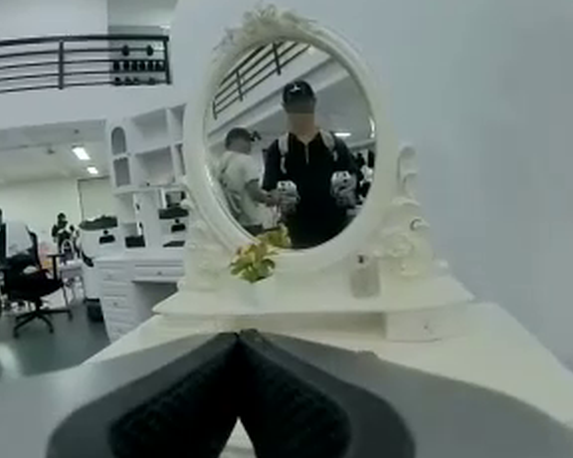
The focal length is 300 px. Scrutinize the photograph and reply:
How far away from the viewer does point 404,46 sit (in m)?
0.701

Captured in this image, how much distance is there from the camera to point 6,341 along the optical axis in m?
2.160

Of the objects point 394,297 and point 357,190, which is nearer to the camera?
point 394,297

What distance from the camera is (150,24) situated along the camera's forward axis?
368.0cm

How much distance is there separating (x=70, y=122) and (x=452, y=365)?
164.47 inches

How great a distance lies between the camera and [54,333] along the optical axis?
2427 millimetres

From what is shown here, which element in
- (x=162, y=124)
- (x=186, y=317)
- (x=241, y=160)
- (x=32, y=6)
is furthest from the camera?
(x=32, y=6)

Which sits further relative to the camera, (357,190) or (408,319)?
(357,190)

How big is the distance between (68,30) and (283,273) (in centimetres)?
460.3

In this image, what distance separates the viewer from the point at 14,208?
12.270 ft

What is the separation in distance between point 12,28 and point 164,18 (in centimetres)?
229.4

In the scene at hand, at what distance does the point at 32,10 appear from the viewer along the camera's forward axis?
2.611 metres

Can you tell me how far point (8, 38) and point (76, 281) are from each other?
3.466 metres

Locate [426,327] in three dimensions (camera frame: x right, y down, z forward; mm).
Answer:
(288, 204, 602)

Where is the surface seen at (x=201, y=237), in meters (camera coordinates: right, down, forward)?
(-0.231, 0.028, 0.811)

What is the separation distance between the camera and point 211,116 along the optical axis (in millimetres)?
791

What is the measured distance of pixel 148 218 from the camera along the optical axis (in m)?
2.348

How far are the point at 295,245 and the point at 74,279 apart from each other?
145.63 inches

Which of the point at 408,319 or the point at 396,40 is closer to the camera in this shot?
the point at 408,319

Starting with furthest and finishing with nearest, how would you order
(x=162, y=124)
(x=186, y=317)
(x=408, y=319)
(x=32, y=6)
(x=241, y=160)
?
(x=32, y=6)
(x=162, y=124)
(x=241, y=160)
(x=186, y=317)
(x=408, y=319)

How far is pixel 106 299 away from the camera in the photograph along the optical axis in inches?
83.56

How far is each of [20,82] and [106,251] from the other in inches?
104.62

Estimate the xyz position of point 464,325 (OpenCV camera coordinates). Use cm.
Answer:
(39.5, 21.9, 63.4)
